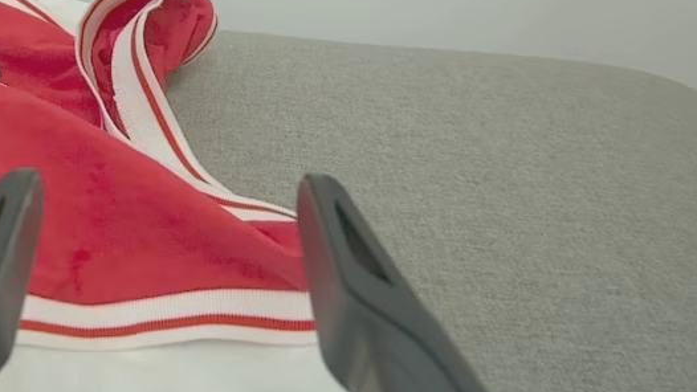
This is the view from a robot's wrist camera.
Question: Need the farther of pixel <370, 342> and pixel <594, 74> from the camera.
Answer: Pixel <594, 74>.

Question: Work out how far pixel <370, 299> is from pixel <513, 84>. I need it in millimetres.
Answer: Roughly 361 millimeters.

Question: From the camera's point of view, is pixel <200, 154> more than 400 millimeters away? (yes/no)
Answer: No.

